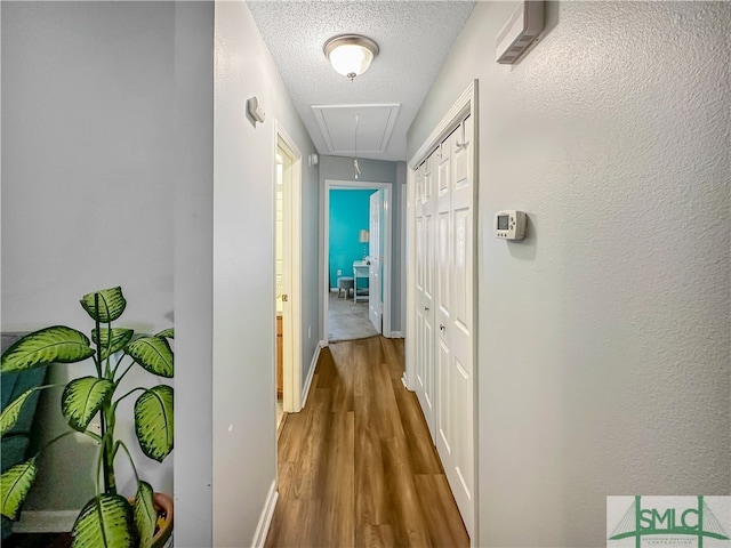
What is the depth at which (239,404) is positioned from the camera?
1.33m

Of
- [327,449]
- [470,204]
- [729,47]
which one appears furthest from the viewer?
[327,449]

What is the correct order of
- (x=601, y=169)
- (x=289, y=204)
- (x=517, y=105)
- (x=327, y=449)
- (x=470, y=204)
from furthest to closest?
(x=289, y=204)
(x=327, y=449)
(x=470, y=204)
(x=517, y=105)
(x=601, y=169)

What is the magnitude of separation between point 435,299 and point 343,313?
14.1ft

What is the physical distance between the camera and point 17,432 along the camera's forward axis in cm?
121

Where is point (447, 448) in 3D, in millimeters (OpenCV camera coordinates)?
(467, 997, 1983)

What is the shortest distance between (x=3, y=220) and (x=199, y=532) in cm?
125

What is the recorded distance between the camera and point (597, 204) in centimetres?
73

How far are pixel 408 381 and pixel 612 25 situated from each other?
292 centimetres

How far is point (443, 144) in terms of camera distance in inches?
78.8

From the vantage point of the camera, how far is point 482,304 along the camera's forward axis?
1379mm

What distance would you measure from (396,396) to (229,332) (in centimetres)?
216

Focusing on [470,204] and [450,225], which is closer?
[470,204]

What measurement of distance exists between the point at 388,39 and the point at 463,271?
1172 millimetres

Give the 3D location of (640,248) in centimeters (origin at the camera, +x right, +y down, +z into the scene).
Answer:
(49, -5, 62)

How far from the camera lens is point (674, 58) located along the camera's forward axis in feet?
1.82

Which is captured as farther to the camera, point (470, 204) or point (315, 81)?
point (315, 81)

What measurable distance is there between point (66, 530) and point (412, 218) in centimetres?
274

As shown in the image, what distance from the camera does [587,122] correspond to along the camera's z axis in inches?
29.8

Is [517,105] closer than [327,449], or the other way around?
[517,105]

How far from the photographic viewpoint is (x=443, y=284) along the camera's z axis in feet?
6.83

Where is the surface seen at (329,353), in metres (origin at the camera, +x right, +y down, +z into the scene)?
(-0.44, 0.96, 4.20)

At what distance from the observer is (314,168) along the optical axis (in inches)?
146
